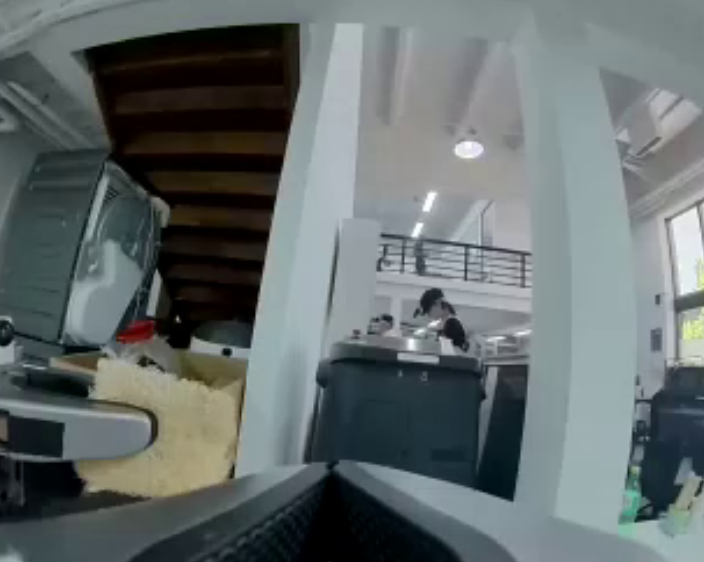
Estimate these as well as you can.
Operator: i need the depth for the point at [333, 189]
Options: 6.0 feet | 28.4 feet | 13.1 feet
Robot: 6.0 feet
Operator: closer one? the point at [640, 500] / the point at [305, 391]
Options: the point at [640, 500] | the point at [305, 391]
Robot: the point at [640, 500]
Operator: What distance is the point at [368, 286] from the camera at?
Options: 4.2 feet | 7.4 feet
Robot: 7.4 feet
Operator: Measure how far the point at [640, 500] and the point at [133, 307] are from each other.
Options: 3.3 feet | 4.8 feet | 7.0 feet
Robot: 7.0 feet
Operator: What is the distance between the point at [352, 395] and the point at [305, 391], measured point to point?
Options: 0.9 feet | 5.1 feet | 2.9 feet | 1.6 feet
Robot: 1.6 feet
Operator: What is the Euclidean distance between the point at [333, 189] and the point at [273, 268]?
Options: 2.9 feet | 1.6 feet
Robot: 2.9 feet
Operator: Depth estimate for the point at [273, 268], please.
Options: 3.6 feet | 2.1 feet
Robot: 3.6 feet
